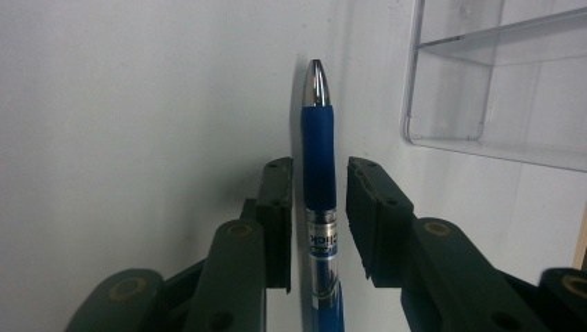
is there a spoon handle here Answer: No
